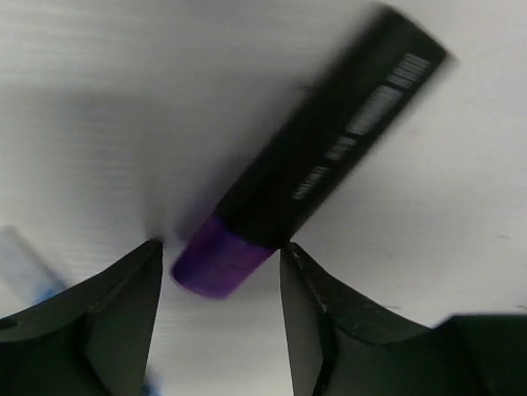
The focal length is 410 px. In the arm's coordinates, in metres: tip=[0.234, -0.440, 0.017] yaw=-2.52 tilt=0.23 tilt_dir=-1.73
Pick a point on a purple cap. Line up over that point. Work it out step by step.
Purple cap: at (222, 257)
Spot straight below the gripper: (218, 248)
Offset right in the picture ≈ 0.000 m
Offset up in the picture ≈ 0.010 m, after correcting for the viewing angle (in raw pixels, the point is below the landing spot)
Picture right, in the arm's axes = (cos(yaw), sin(yaw)) = (cos(-2.52), sin(-2.52)) = (-0.813, -0.582)
Picture up, in the arm's axes = (-sin(yaw), cos(yaw)) = (0.582, -0.813)
Move = offset right × picture right + offset up × picture up = 0.000 × (-0.813, -0.582) + 0.010 × (0.582, -0.813) = (0.006, -0.008) m
Target = tip + move = (0.234, -0.440) + (0.006, -0.008) = (0.240, -0.448) m
Length of the move = √(0.006² + (-0.008)²) = 0.010 m
Lined up before the move (within 0.02 m)? 0.010 < 0.02, so yes
